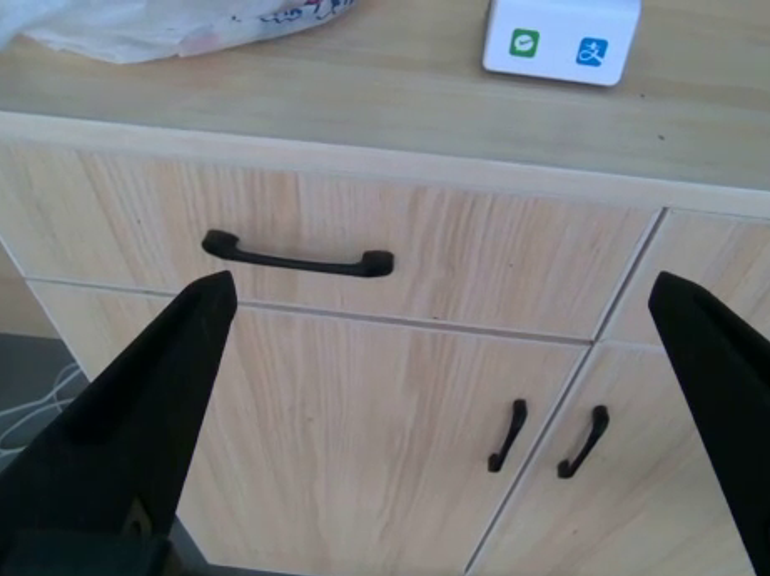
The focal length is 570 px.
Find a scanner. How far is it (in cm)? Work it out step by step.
Pixel: (562, 39)
Edges: (485, 43), (632, 43)
Apparent size = 632 - 485 = 147 px
True size ≈ 9.4 cm
Depth = focal length × true size / apparent size = 570 × 9.4 / 147 = 36.4 cm
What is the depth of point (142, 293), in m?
0.430
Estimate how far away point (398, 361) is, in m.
0.464
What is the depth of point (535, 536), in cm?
73.2
